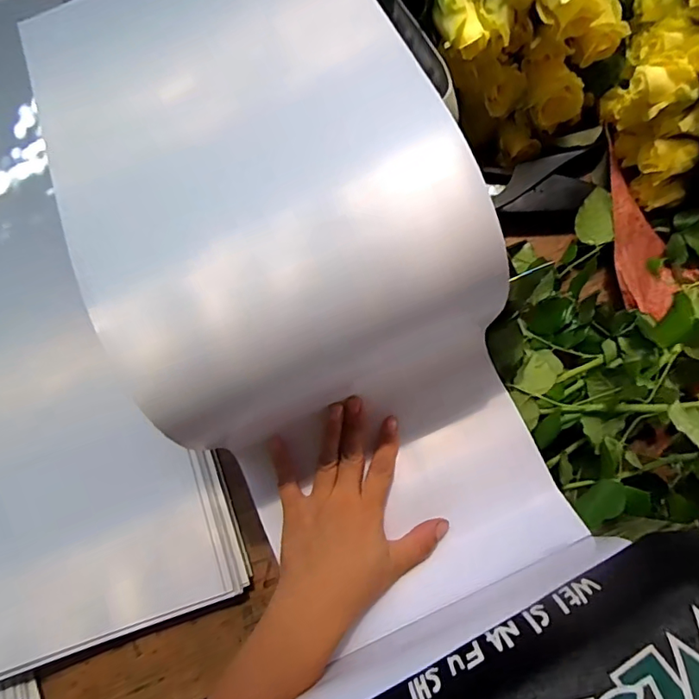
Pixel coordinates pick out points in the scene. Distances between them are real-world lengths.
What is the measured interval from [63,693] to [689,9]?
0.752 m

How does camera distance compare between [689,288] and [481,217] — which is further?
[689,288]

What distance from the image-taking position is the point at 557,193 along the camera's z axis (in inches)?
17.99

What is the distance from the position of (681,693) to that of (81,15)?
48.1 cm

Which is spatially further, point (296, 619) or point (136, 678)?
point (136, 678)

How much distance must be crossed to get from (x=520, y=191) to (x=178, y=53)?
0.968 feet

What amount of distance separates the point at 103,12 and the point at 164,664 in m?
0.481

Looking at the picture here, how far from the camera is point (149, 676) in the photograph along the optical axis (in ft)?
1.341

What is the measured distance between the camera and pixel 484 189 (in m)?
0.254

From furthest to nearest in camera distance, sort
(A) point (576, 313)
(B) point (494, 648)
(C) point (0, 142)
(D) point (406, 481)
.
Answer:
(C) point (0, 142)
(A) point (576, 313)
(D) point (406, 481)
(B) point (494, 648)

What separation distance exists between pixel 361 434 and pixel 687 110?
37.0cm

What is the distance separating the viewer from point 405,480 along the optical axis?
14.59 inches

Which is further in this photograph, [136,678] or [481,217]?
[136,678]

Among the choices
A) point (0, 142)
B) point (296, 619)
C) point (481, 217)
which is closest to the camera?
point (481, 217)

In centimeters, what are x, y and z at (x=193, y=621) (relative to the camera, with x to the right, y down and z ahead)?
(-12.8, 22.6, 41.1)

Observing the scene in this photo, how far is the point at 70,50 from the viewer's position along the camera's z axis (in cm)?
32.4

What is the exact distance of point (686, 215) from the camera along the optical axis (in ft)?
1.435

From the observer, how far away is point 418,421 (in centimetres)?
39.3

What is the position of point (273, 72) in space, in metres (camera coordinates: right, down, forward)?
(-0.044, -0.164, 0.308)

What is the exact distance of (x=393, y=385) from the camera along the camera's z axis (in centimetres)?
38.8

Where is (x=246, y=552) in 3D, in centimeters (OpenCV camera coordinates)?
(-8.6, 17.2, 41.9)

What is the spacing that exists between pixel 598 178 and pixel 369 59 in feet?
0.962

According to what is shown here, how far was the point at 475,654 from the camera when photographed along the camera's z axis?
22.4 centimetres
